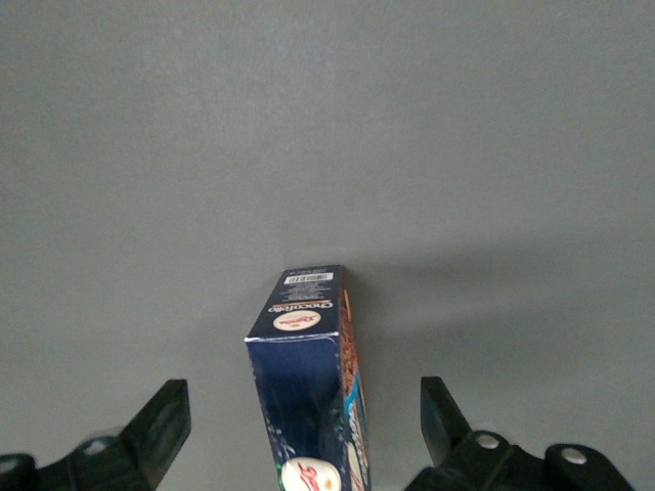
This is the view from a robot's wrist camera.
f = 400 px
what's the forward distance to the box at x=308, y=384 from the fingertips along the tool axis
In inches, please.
0.9

